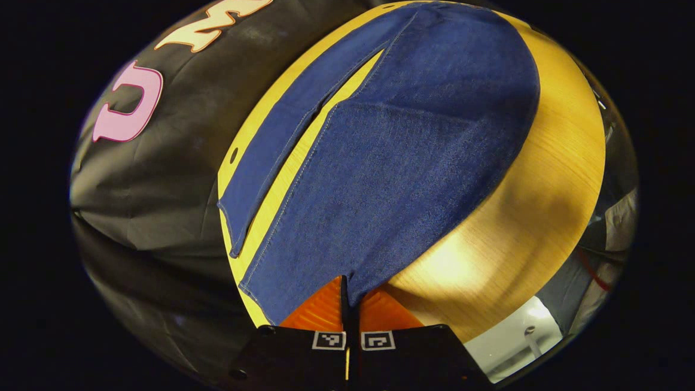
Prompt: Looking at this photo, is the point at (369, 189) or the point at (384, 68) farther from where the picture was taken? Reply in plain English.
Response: Between the point at (384, 68) and the point at (369, 189), the one that lies farther from the camera is the point at (384, 68).

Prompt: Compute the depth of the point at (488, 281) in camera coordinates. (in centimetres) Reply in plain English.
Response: The depth of the point at (488, 281) is 8.4 cm.

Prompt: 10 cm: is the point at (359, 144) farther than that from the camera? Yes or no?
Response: Yes

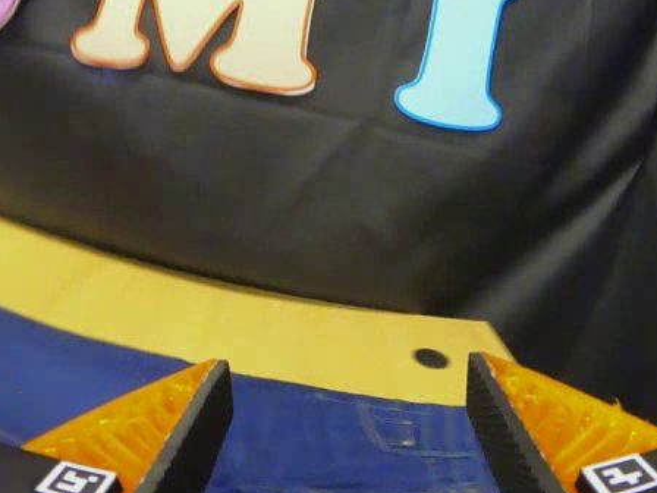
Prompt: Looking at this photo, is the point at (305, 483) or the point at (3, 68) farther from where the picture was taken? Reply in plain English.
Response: Between the point at (3, 68) and the point at (305, 483), the one that lies farther from the camera is the point at (3, 68).

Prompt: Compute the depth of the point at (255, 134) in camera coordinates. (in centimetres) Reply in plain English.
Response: The depth of the point at (255, 134) is 60.0 cm.

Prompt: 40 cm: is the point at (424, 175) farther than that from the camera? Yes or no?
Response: Yes

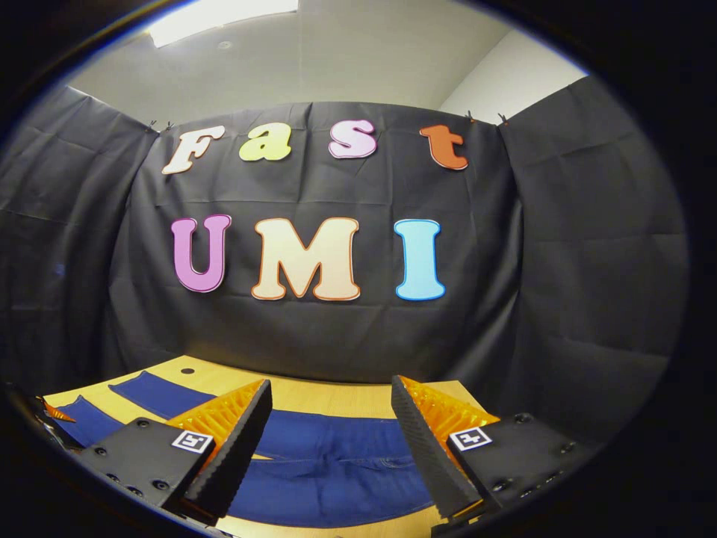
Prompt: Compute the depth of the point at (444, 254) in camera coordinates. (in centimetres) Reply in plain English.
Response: The depth of the point at (444, 254) is 76.7 cm.

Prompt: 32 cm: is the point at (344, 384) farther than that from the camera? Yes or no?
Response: Yes

